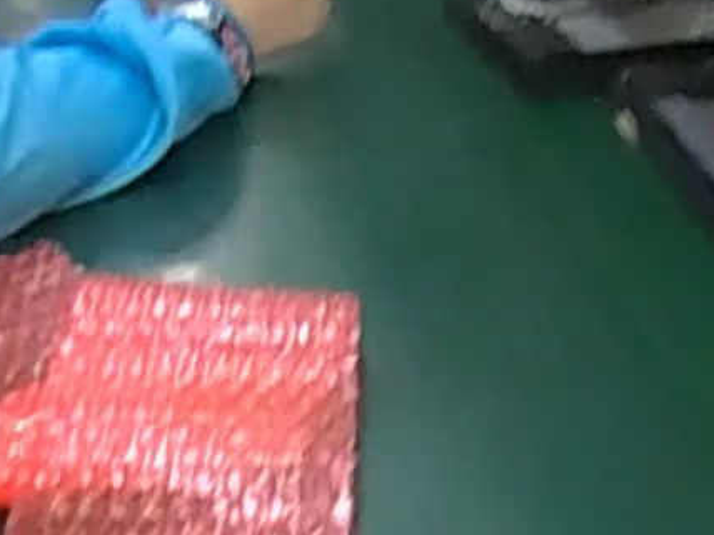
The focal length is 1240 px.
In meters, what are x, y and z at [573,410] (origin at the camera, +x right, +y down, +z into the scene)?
(0.100, 0.066, 0.577)

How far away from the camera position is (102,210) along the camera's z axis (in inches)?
25.69

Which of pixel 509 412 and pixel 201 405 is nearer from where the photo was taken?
pixel 201 405

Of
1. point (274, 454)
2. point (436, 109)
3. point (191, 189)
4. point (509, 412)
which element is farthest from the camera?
point (436, 109)

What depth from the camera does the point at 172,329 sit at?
0.52 m

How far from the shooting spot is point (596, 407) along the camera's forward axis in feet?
1.89

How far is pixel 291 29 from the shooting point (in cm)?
78.6

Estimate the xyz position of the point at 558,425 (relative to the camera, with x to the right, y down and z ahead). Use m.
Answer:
(0.092, 0.072, 0.574)

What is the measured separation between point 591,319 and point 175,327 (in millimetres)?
208

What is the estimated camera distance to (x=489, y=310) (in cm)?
62.2

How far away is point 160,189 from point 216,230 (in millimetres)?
49

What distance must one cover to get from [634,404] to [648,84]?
0.24 meters

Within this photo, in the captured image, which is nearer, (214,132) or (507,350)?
(507,350)

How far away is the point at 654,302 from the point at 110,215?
0.920ft

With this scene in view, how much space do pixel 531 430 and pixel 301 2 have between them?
1.123 ft

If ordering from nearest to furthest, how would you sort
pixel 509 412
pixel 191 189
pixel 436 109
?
pixel 509 412
pixel 191 189
pixel 436 109

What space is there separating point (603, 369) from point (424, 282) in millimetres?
109

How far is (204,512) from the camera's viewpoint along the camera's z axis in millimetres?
458

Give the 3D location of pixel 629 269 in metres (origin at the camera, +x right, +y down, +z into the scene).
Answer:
(0.138, 0.001, 0.627)

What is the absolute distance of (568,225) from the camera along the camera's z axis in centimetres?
66.6

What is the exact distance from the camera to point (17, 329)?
573 mm

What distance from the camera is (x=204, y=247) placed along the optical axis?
0.65 m
